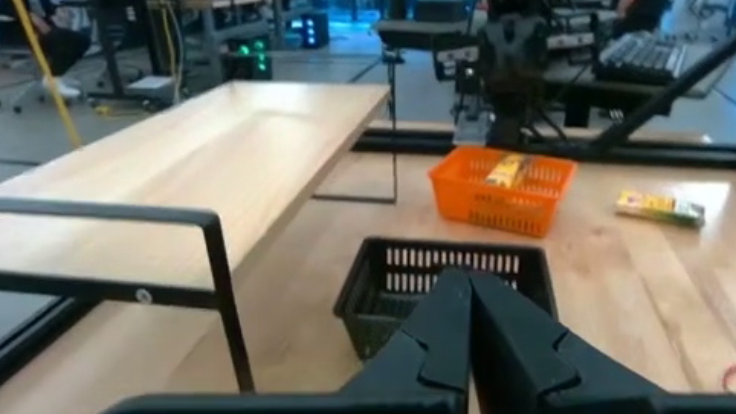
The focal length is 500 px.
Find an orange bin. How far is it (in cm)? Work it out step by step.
Position in the image: (516, 210)
Edge pixels: (432, 178), (560, 200)
Size in pixels = sqrt((560 - 432)^2 + (200 - 178)^2) = 130 px
Actual size: about 14.7 cm
Depth = focal length * actual size / size in pixels = 500 * 14.7 / 130 = 56.5 cm
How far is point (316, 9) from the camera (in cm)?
402.7
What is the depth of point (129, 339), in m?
0.408
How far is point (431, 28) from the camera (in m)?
1.200
